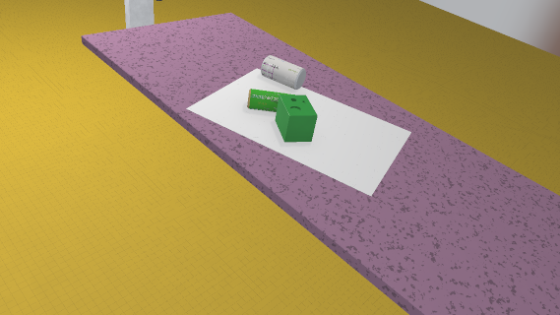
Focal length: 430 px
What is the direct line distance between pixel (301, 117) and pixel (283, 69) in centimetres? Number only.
27.9

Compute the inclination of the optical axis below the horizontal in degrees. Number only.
37

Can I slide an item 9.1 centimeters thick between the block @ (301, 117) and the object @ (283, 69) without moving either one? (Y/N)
Y

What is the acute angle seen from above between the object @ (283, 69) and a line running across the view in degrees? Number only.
30

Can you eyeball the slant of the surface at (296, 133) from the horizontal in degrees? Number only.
90

